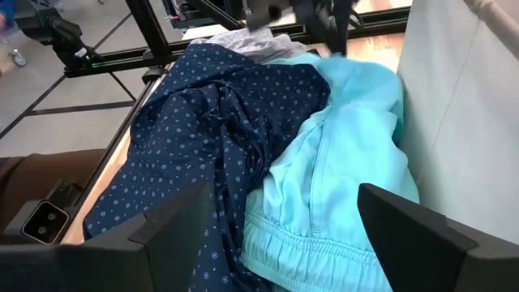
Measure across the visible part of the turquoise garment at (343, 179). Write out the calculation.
True size ~ 12.7 cm
Edges: (270, 167), (417, 191)
Size in pixels = sqrt((417 - 270)**2 + (191 - 167)**2) = 149 px
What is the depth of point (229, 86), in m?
0.31
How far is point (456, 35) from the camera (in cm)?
17.9
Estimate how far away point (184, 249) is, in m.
0.08
